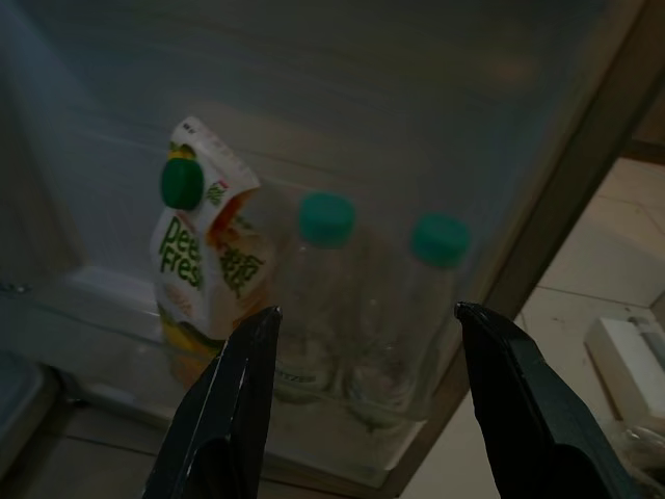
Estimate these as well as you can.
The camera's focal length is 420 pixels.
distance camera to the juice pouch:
9 in
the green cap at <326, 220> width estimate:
1 in
